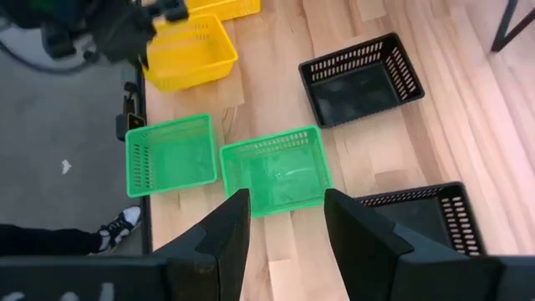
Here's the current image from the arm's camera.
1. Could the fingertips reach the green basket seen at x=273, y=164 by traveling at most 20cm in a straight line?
nope
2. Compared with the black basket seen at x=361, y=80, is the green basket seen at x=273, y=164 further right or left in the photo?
left
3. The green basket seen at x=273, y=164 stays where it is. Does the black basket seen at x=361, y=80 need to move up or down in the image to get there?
down
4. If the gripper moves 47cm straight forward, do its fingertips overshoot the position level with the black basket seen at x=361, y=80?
yep
